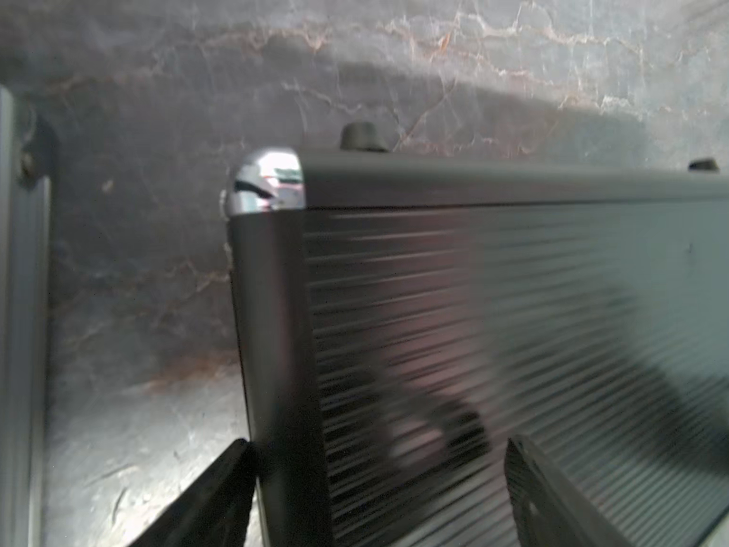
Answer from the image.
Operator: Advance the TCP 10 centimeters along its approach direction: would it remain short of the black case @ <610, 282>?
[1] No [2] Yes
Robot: [1] No
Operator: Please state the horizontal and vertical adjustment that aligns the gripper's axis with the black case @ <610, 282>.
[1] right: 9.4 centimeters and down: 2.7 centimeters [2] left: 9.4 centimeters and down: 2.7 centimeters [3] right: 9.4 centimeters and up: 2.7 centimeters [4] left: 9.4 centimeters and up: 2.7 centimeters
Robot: [3] right: 9.4 centimeters and up: 2.7 centimeters
